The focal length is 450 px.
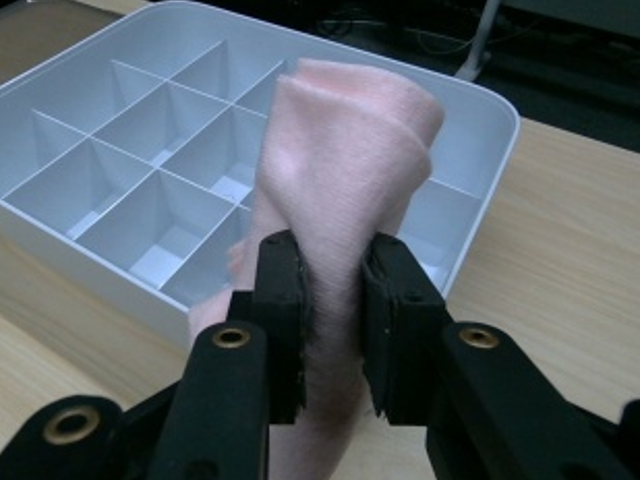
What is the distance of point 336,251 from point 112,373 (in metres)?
0.21

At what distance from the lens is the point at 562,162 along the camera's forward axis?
0.40 metres

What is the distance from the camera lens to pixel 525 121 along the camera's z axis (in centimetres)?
43.0

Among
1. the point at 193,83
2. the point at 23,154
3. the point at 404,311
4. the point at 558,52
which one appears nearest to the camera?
the point at 404,311

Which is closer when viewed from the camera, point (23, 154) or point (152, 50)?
point (23, 154)

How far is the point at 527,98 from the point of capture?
64.08 inches

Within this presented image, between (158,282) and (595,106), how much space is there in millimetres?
1764

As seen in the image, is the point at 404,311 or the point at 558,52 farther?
the point at 558,52

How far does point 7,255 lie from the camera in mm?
294

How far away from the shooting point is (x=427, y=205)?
29.3 centimetres

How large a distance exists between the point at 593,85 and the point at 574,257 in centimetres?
168.8

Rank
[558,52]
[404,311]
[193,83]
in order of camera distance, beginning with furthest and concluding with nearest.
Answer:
[558,52], [193,83], [404,311]

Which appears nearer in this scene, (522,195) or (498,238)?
(498,238)

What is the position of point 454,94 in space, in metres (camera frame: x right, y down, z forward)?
(0.090, -0.099, 0.310)

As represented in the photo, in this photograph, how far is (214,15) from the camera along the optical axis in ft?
1.21

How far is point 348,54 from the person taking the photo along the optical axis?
1.094 ft

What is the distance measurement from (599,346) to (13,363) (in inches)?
13.77

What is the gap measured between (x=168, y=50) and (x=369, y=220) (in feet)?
1.23

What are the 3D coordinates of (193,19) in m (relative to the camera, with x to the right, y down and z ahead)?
(-0.109, -0.190, 0.379)

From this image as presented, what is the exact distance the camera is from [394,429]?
0.24 metres

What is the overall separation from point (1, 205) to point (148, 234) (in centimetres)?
8.8

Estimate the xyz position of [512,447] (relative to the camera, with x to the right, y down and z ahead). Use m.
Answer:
(0.020, 0.022, 0.049)

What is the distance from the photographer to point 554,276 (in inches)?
12.49
